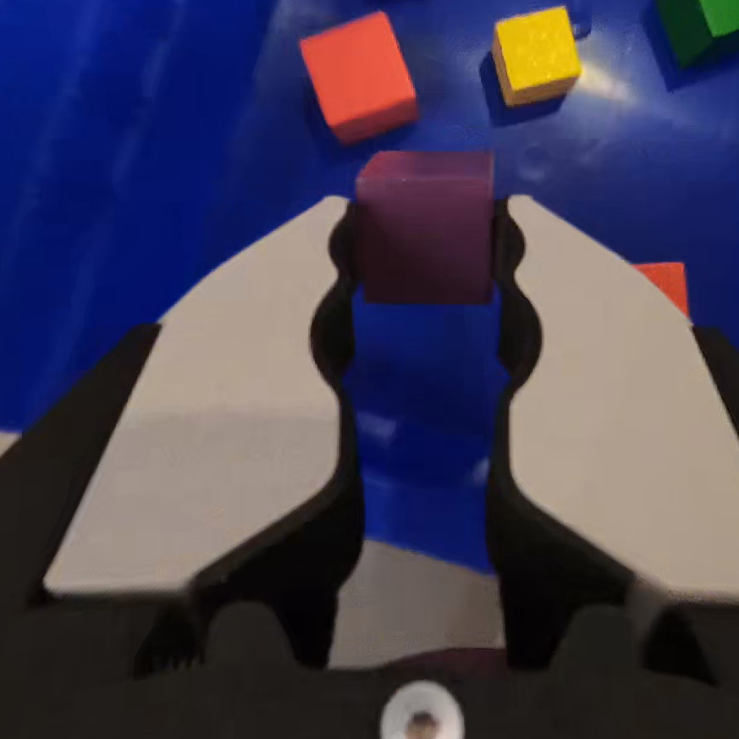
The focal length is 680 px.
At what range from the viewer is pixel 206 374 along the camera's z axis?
8.9 cm

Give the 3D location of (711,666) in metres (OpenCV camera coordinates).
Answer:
(0.029, 0.024, 0.060)

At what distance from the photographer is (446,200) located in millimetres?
124

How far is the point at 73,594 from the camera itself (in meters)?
0.069

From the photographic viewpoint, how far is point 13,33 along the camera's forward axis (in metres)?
0.120

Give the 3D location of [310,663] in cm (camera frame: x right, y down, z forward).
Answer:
(-1.6, 8.2, 21.8)

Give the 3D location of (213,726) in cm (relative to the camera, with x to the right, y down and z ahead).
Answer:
(-1.1, 2.5, 5.5)

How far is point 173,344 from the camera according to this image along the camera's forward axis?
93mm

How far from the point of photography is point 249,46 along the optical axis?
0.637ft

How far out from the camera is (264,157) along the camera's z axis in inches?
8.13

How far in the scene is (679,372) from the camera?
0.276 feet

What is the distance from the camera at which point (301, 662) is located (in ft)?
0.707
